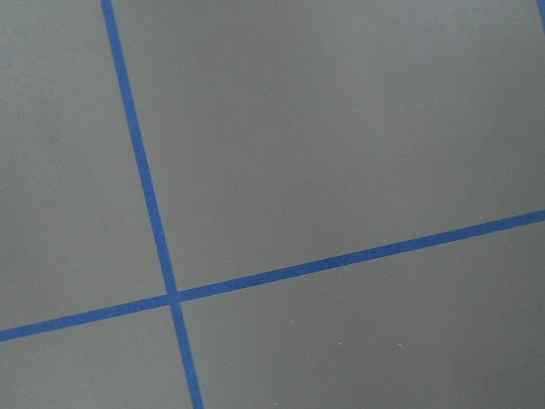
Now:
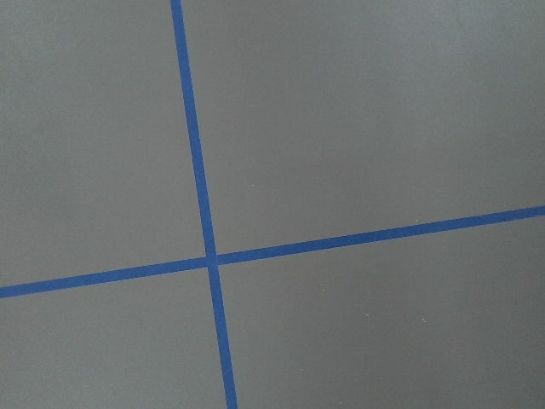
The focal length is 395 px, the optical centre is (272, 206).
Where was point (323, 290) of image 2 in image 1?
[291, 320]
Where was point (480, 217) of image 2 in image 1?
[450, 233]
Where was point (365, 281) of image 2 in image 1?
[334, 308]
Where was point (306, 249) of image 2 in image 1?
[270, 279]
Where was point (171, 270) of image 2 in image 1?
[132, 310]
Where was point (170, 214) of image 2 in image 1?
[127, 252]
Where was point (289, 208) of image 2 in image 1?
[250, 238]
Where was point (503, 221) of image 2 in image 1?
[474, 235]
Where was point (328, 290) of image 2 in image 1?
[296, 320]
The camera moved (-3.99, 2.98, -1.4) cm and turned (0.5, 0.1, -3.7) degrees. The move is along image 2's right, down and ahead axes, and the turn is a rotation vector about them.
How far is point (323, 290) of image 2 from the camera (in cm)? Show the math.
In image 1: (291, 320)
Lens distortion: small
Corrected for the turn = (291, 320) rotated by (-0.5, -0.1, 3.7) degrees = (283, 325)
Shift in x = 283 - 323 = -40 px
Pixels from centre = 283 - 272 = 11 px
Depth = (focal length * move right - pixels from centre * move ahead) / shift = (395 * (-3.99) - 11 * (-1.4)) / (-40) = (-1576.05 - (-15.4)) / (-40) = -1560.65 / (-40) = 39.0 cm
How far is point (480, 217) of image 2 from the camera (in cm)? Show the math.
In image 1: (450, 233)
Lens distortion: small
Corrected for the turn = (450, 233) rotated by (-0.5, -0.1, 3.7) degrees = (447, 248)
Shift in x = 447 - 480 = -33 px
Pixels from centre = 447 - 272 = 175 px
Depth = (focal length * move right - pixels from centre * move ahead) / shift = (395 * (-3.99) - 175 * (-1.4)) / (-33) = (-1576.05 - (-245)) / (-33) = -1331.05 / (-33) = 40.3 cm
